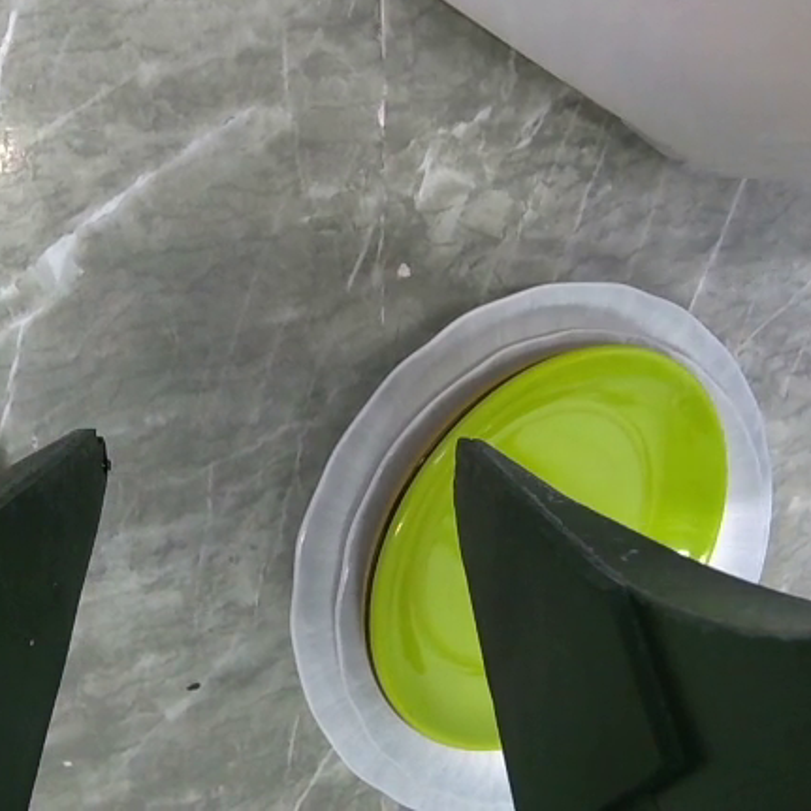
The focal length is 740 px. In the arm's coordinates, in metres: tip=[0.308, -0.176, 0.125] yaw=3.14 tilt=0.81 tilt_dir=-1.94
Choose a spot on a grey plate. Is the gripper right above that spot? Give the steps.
Grey plate: pixel (529, 326)
Spot straight below the gripper: (178, 373)
Offset right in the picture ≈ 0.110 m
Offset up in the picture ≈ 0.017 m
Picture right, in the arm's axes = (cos(yaw), sin(yaw)) = (cos(3.14), sin(3.14)) = (-1.000, 0.002)
Picture up, in the arm's axes = (-sin(yaw), cos(yaw)) = (-0.002, -1.000)
Move = offset right × picture right + offset up × picture up = 0.110 × (-1.000, 0.002) + 0.017 × (-0.002, -1.000) = (-0.110, -0.017) m
Target = tip + move = (0.308, -0.176) + (-0.110, -0.017) = (0.198, -0.193) m
Length of the move = √((-0.110)² + (-0.017)²) = 0.111 m
Lined up (within 0.02 m)? 0.111 ≥ 0.02, so no
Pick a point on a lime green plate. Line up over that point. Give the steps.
Lime green plate: pixel (614, 424)
Spot straight below the gripper: (178, 373)
Offset right in the picture ≈ 0.141 m
Offset up in the picture ≈ -0.017 m
Picture right, in the arm's axes = (cos(yaw), sin(yaw)) = (cos(3.14), sin(3.14)) = (-1.000, 0.002)
Picture up, in the arm's axes = (-sin(yaw), cos(yaw)) = (-0.002, -1.000)
Move = offset right × picture right + offset up × picture up = 0.141 × (-1.000, 0.002) + (-0.017) × (-0.002, -1.000) = (-0.141, 0.017) m
Target = tip + move = (0.308, -0.176) + (-0.141, 0.017) = (0.167, -0.159) m
Length of the move = √((-0.141)² + 0.017²) = 0.142 m
Already lined up (within 0.02 m)? 0.142 ≥ 0.02, so no
